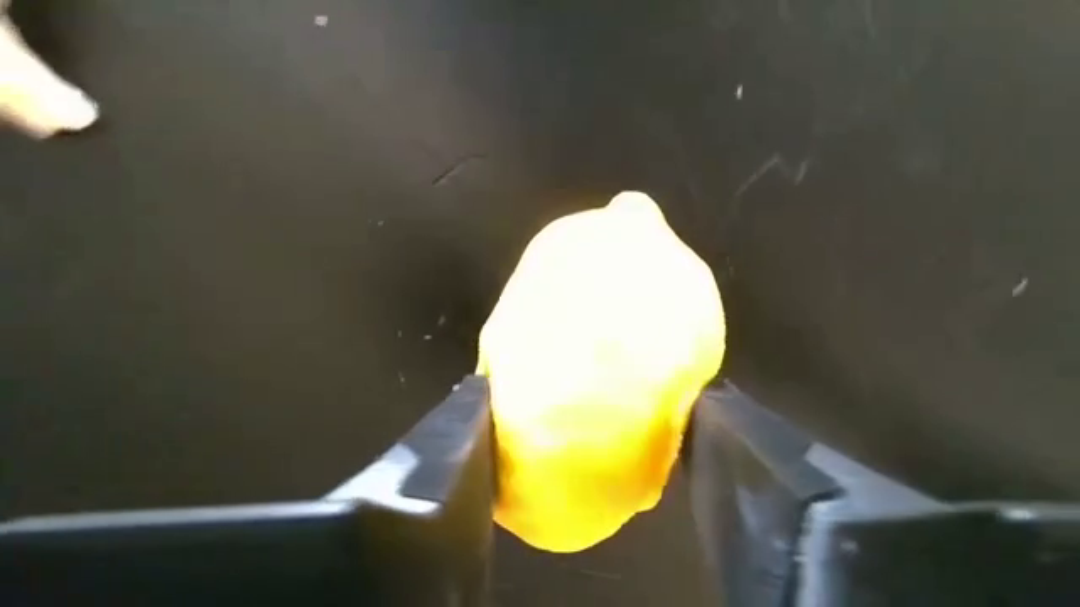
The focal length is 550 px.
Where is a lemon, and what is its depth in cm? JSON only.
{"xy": [601, 336], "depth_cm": 9.7}
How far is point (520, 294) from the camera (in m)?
0.106
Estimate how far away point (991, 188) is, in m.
0.137
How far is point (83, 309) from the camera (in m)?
0.146
